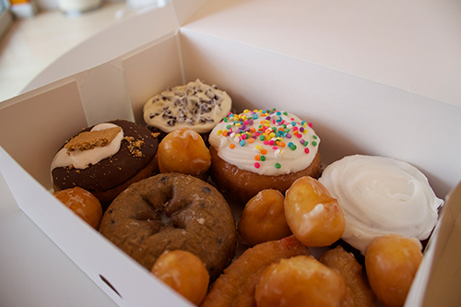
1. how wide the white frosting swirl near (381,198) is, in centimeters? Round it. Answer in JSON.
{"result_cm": 8}
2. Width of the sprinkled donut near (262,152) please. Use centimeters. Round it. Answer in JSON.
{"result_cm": 8}
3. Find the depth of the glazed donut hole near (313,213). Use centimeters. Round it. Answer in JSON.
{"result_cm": 32}
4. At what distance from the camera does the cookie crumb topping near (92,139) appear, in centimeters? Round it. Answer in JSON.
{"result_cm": 38}
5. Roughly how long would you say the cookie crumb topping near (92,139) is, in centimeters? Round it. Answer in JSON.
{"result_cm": 4}
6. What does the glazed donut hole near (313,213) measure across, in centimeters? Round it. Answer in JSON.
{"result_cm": 3}
